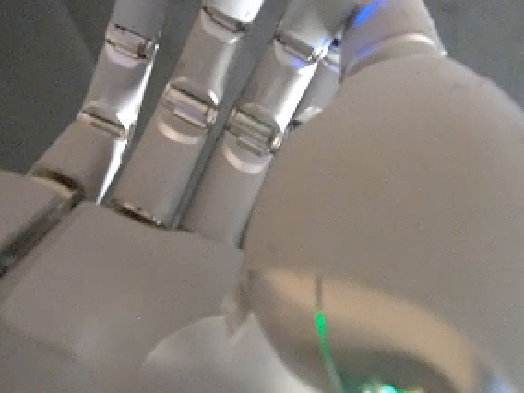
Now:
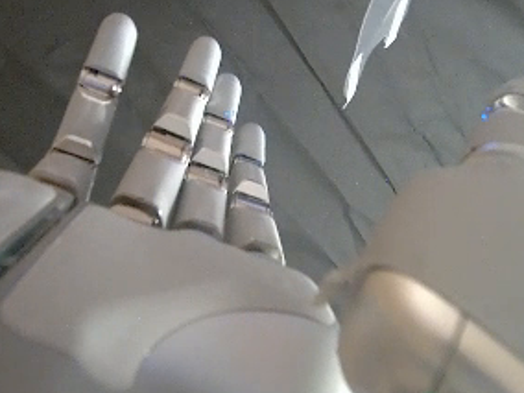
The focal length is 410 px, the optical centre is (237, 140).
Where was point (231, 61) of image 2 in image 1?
[321, 13]
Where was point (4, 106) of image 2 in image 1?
out of view
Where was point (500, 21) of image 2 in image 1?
out of view
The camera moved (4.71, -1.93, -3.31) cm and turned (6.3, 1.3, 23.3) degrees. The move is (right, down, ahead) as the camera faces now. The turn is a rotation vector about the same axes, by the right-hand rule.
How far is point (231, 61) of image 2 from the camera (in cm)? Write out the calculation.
In image 1: (321, 13)
Lens distortion: small, but non-square pixels can throw off triangulation
Depth ≈ 56.4 cm
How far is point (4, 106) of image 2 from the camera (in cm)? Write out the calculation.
In image 1: out of view, so can't triangulate
Depth ≈ 48.2 cm
